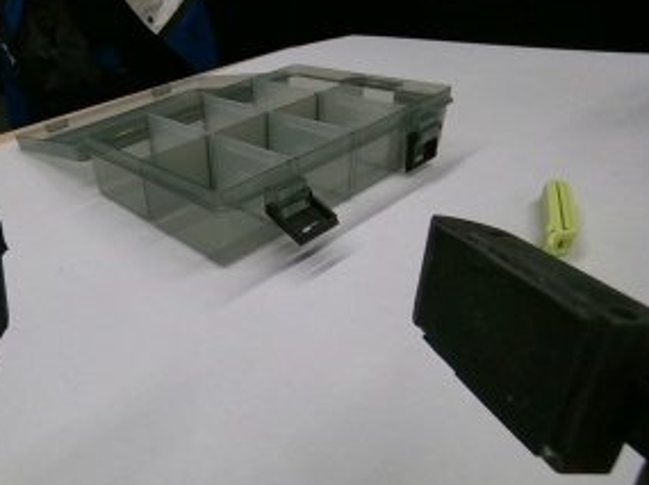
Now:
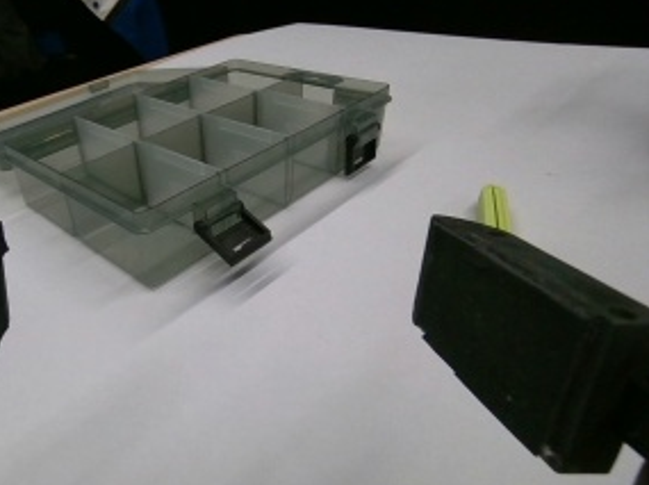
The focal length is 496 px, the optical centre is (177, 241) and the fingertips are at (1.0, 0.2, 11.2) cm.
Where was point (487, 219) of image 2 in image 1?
[551, 212]
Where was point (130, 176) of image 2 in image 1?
[201, 166]
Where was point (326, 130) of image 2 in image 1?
[389, 127]
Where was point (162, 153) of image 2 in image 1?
[233, 144]
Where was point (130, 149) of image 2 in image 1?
[202, 141]
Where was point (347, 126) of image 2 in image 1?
[409, 124]
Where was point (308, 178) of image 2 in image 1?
[370, 173]
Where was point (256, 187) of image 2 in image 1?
[319, 181]
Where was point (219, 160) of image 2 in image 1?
[288, 150]
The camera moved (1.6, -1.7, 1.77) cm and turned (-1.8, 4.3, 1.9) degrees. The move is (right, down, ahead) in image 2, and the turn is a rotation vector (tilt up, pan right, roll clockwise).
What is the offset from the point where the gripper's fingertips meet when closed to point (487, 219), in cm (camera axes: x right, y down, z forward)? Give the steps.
In image 1: (551, 212)
Lens distortion: small
Corrected for the turn = (551, 212) rotated by (1.8, -4.3, -1.9) degrees = (495, 187)
Parallax in y = 187 - 219 = -32 px
Pixels from centre = 187 - 241 = -54 px
Depth = (focal length × move down - pixels from centre × move ahead) / parallax = (496 × (-1.7) - (-54) × 1.77) / (-32) = (-843.2 - (-95.58)) / (-32) = -747.62 / (-32) = 23.4 cm
Right of the camera ≈ 14.8 cm
Down from the camera ≈ -1.1 cm
Offset = (right, down, depth) - fingertips = (14.8, -1.1, 23.4) - (1.0, 0.2, 11.2) = (13.8, -1.3, 12.2) cm
Between the fingers? no
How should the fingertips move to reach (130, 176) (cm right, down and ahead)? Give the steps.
In image 1: (201, 166)
Lens distortion: small
Corrected for the turn = (201, 166) rotated by (1.8, -4.3, -1.9) degrees = (161, 150)
Parallax in x = 161 - 130 = 31 px
Pixels from centre = 161 - 177 = -16 px
Depth = (focal length × move right - pixels from centre × move ahead) / parallax = (496 × 1.6 - (-16) × 1.77) / 31 = (793.6 - (-28.32)) / 31 = 821.92 / 31 = 26.5 cm
Right of the camera = (x - centre x) × depth / focal length = (130 - 177) × 26.5 / 496 = -2.5 cm
Down from the camera = (y - centre y) × depth / focal length = (176 - 241) × 26.5 / 496 = -3.5 cm
Offset = (right, down, depth) - fingertips = (-2.5, -3.5, 26.5) - (1.0, 0.2, 11.2) = (-3.5, -3.7, 15.3) cm
Between the fingers? no
